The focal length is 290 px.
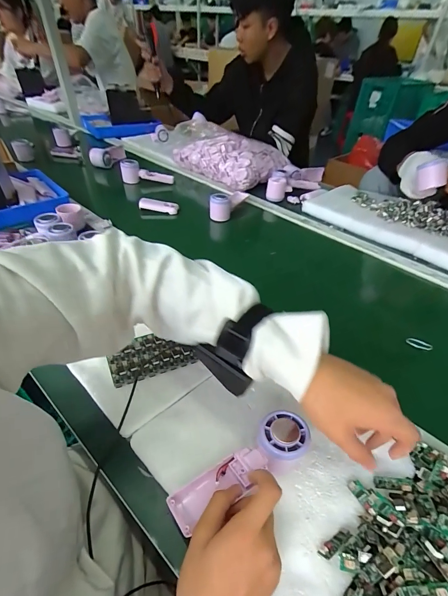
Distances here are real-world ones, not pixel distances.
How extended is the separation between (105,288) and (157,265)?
5.4 cm

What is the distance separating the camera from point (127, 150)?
1246 millimetres

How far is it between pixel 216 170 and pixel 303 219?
347 millimetres

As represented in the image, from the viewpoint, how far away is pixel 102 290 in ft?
0.910

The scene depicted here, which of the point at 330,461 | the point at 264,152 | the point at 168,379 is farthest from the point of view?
the point at 264,152

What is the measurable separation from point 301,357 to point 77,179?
1.267m

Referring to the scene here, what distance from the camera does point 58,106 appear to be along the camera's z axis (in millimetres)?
1692

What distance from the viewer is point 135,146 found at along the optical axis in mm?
1278

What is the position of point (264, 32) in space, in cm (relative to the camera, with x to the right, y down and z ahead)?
(14.7, -91.2, 126.8)

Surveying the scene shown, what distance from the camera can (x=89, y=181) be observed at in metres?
1.220

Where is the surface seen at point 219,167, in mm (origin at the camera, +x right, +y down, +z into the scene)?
(-15, -388, 1033)

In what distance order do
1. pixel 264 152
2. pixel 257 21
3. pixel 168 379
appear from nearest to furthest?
1. pixel 168 379
2. pixel 264 152
3. pixel 257 21

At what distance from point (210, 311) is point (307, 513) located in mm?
241

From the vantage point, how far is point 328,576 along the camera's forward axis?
0.233m

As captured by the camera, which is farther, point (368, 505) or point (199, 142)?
point (199, 142)

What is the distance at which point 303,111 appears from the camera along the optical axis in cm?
139.6

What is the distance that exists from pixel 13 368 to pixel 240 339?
21.6 cm

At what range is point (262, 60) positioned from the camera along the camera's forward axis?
54.37 inches

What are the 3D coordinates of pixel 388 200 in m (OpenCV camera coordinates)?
(0.462, -0.253, 0.898)

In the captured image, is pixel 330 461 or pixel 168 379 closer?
pixel 330 461

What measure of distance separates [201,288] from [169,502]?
0.217 m

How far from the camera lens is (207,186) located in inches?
44.17
